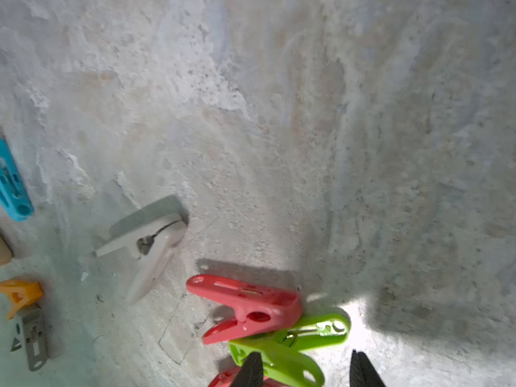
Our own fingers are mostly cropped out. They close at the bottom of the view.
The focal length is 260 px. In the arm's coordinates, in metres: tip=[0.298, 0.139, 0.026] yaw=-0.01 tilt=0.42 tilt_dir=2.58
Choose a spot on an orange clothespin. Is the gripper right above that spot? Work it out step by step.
Orange clothespin: pixel (25, 292)
Where the gripper would land: (316, 331)
Error right in the picture: about -0.220 m
Error up in the picture: about -0.024 m (measured parallel to the ground, though from here the point appears above the landing spot)
Picture right, in the arm's axes = (cos(yaw), sin(yaw)) = (cos(-0.01), sin(-0.01)) = (1.000, -0.010)
Picture up, in the arm's axes = (-sin(yaw), cos(yaw)) = (0.010, 1.000)
Move = error right * picture right + error up * picture up = -0.220 * (1.000, -0.010) + (-0.024) * (0.010, 1.000) = (-0.220, -0.022) m
New position = tip + move = (0.298, 0.139) + (-0.220, -0.022) = (0.078, 0.117) m
Length of the move = sqrt((-0.220)^2 + (-0.022)^2) = 0.221 m
Lined up (within 0.02 m)? 0.221 >= 0.02, so no
